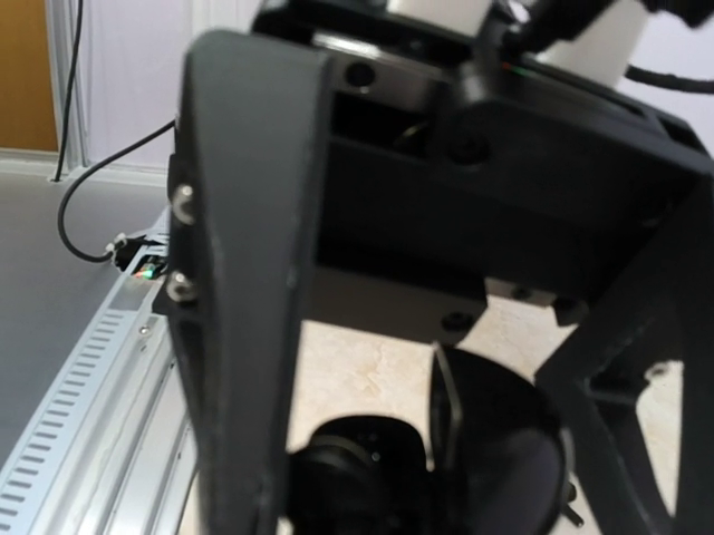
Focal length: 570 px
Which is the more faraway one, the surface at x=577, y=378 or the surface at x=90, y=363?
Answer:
The surface at x=90, y=363 is further.
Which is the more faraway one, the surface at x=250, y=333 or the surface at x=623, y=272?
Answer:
The surface at x=623, y=272 is further.
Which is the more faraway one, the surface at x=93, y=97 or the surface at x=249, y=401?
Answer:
The surface at x=93, y=97 is further.
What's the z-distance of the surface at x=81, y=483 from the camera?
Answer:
34 cm from the camera.
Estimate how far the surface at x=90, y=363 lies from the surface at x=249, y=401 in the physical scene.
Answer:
Looks like 43 cm.
